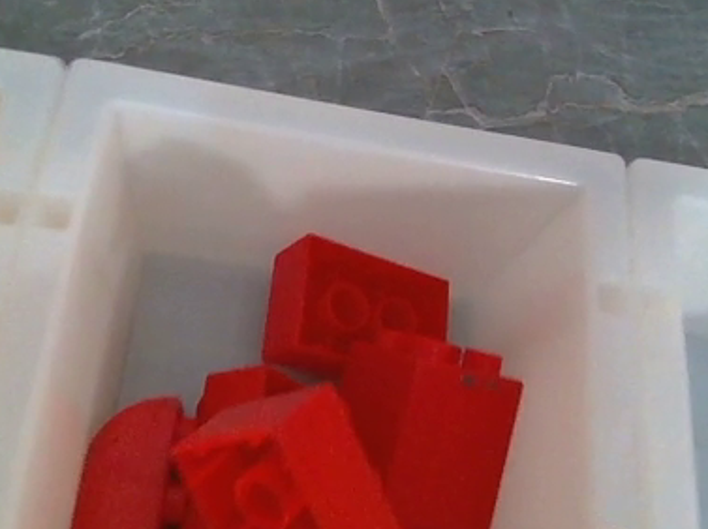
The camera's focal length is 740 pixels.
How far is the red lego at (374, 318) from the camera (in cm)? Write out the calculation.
Real span: about 4.8 cm
Edges: (271, 293), (444, 336)
Span in pixels = sqrt((444 - 271)^2 + (336 - 293)^2) = 178 px
Depth = focal length * real span / span in pixels = 740 * 4.8 / 178 = 20.0 cm
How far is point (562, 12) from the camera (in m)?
0.28
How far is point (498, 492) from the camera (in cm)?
17.3
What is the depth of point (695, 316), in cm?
22.0
